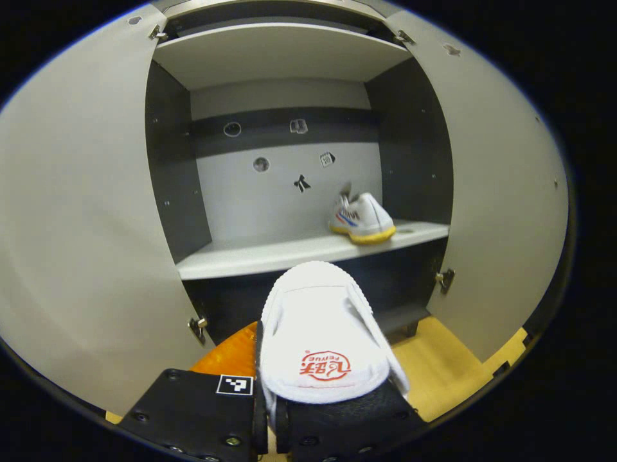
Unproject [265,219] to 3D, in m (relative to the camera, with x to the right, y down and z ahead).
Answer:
(-0.107, -0.034, 0.510)

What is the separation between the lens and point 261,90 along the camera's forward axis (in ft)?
1.27

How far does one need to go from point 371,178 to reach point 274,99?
34.9cm

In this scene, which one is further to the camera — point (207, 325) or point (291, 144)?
point (291, 144)

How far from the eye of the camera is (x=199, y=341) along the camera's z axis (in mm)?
248

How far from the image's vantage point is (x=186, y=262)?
0.27 m

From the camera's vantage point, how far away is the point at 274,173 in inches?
18.75

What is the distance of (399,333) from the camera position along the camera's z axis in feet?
1.40

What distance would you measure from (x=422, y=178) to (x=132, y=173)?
0.49 meters

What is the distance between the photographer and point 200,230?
1.325 ft

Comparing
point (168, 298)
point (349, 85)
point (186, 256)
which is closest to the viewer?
point (168, 298)

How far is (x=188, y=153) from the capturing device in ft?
1.18

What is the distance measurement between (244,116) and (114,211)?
410 mm

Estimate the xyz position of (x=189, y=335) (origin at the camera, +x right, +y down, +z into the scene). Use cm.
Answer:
(-16.5, 17.5, 22.5)

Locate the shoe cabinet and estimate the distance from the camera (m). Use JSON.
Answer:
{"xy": [285, 83], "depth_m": 0.393}

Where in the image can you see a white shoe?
(320, 333)

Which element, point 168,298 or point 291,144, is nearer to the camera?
point 168,298

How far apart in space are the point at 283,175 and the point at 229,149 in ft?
0.49

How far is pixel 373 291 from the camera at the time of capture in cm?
45.3
